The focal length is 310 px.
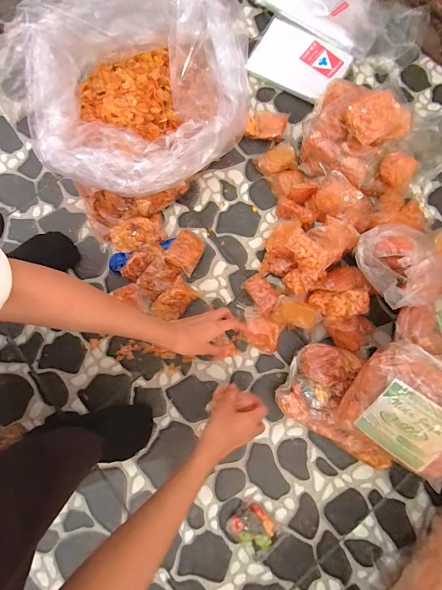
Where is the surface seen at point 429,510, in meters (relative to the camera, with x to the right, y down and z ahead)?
(0.320, 0.331, 0.520)

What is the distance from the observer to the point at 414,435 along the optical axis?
0.42 metres

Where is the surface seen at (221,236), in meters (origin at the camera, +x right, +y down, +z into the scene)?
(0.000, -0.111, 0.583)

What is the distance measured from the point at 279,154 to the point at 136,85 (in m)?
0.28

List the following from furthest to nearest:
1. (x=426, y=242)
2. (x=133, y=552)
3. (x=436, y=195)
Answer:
(x=436, y=195) > (x=426, y=242) > (x=133, y=552)

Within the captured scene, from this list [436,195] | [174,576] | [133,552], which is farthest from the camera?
[436,195]

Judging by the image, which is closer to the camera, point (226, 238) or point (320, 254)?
point (320, 254)

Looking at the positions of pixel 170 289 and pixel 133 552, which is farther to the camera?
pixel 170 289

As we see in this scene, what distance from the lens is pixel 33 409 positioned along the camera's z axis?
1.734 ft

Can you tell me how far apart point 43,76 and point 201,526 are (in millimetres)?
741

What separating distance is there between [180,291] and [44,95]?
364 millimetres

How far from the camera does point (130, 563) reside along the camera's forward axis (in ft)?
0.95

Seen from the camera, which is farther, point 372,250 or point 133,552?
point 372,250

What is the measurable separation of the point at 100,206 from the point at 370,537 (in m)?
0.70

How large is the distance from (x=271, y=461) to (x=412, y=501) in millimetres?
229

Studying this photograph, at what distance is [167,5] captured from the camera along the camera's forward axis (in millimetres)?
477

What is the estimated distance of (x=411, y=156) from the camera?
21.79 inches

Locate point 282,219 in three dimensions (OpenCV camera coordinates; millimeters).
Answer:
(109, -138, 565)

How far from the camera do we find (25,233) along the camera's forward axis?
0.56 metres

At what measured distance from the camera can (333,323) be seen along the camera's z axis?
0.53 metres

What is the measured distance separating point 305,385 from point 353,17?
0.69m

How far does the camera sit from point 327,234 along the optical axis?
504 millimetres

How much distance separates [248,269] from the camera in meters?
0.57
